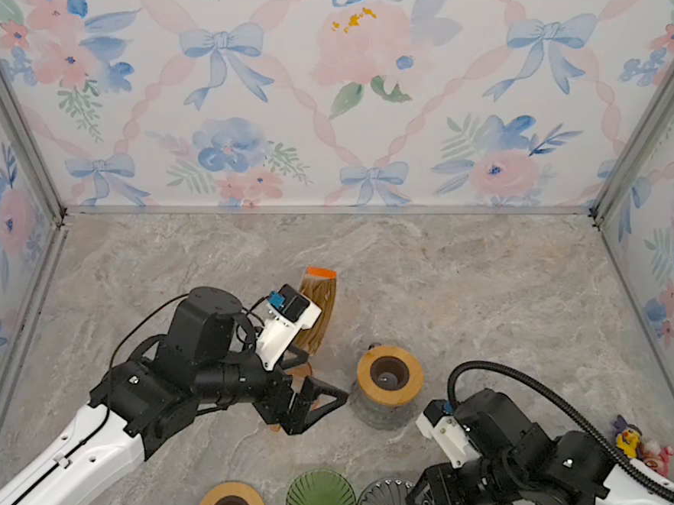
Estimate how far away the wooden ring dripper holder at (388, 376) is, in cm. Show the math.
Real size ≈ 9.6 cm
Edge pixels: (367, 397), (410, 354)
Apparent size = √((410 − 367)² + (397 − 354)²) = 61 px
Focal length ≈ 570 px
Depth = focal length × real size ÷ apparent size = 570 × 9.6 ÷ 61 = 89.7 cm
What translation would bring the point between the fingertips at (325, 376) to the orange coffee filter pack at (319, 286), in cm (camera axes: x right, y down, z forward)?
0.4, -10.6, 29.0
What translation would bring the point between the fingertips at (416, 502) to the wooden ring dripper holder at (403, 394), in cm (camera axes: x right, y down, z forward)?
-0.5, -13.5, 6.5
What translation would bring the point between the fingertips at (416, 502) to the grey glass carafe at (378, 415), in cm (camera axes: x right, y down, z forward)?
-3.6, -9.2, 11.0
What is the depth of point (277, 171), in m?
1.218
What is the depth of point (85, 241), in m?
1.193
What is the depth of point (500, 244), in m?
1.199
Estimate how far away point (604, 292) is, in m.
1.117
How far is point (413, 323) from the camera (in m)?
1.064
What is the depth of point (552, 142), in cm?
115.9
